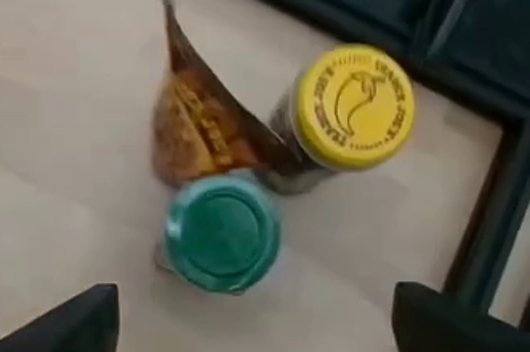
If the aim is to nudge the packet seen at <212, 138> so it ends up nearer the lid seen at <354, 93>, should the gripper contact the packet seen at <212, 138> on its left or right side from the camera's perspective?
Left
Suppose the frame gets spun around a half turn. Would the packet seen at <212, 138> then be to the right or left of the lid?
Right
